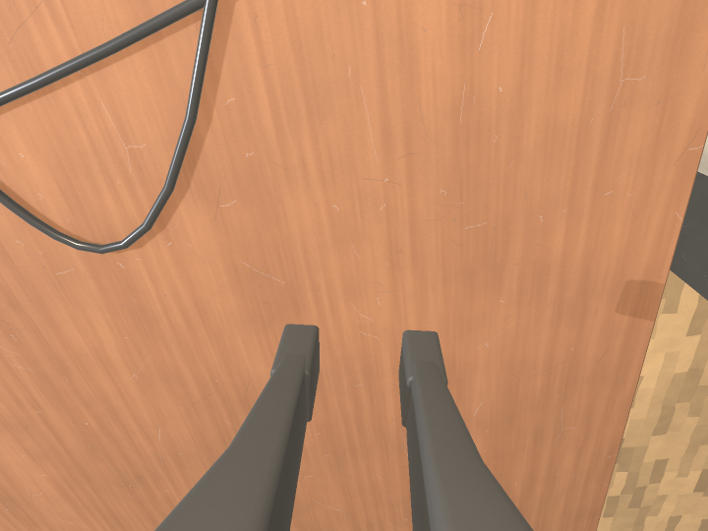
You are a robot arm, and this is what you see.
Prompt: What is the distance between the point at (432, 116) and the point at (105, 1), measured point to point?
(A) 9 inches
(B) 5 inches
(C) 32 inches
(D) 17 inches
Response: B

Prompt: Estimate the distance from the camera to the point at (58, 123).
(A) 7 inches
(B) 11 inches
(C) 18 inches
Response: A

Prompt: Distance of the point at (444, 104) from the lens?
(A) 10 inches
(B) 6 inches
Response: B

